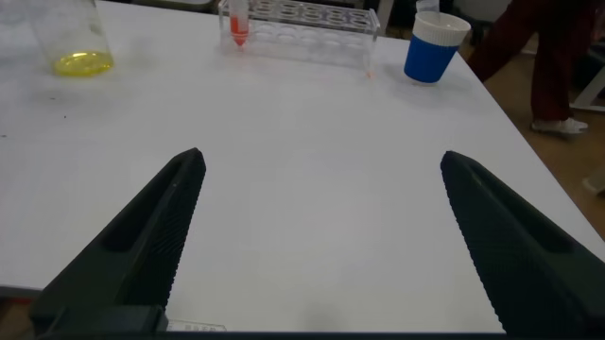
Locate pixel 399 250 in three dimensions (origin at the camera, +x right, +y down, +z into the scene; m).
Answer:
(0.085, 0.066, 0.263)

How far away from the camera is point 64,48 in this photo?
14.89 inches

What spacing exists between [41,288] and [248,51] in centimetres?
41.9

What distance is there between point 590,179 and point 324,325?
1859 millimetres

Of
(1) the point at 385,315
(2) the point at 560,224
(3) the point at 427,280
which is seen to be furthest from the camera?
(2) the point at 560,224

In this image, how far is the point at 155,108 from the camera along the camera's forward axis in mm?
372

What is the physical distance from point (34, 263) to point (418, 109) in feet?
1.47

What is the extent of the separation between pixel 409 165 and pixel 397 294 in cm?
15.6

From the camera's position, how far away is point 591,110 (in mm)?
2064

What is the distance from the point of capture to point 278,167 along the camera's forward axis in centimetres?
32.0

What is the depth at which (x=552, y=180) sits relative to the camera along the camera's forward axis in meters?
0.35

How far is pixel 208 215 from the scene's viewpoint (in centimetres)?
26.8

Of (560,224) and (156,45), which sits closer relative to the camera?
(560,224)

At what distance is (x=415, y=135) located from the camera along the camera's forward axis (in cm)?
38.6

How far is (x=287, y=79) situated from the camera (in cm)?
45.6

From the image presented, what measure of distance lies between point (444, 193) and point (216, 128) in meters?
0.26

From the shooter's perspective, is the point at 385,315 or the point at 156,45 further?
the point at 156,45

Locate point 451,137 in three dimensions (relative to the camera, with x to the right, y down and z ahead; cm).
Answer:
(19.3, -4.6, 39.1)

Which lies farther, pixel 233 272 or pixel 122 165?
pixel 122 165

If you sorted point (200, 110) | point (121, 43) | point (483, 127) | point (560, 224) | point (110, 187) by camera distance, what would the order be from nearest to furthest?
point (110, 187)
point (560, 224)
point (200, 110)
point (483, 127)
point (121, 43)

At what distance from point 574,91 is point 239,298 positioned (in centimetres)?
299.8

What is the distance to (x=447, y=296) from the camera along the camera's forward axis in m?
0.24

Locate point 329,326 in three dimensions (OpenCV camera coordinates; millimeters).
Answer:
(20, 107, 213)
